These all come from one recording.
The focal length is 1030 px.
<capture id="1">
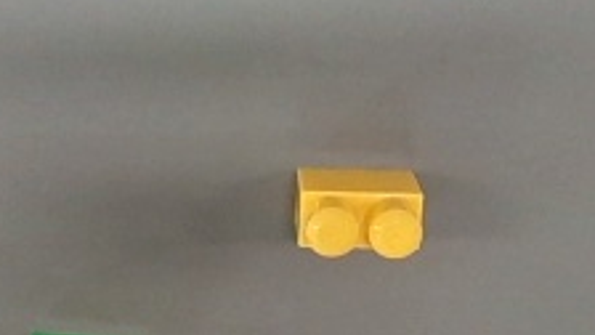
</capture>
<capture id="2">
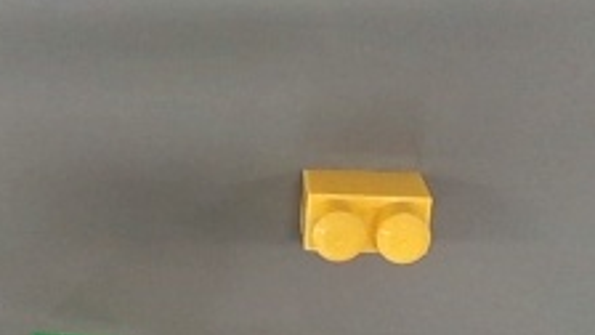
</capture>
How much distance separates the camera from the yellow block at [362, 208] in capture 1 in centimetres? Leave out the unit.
52.0
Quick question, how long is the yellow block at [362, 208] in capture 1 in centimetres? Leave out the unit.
6.4
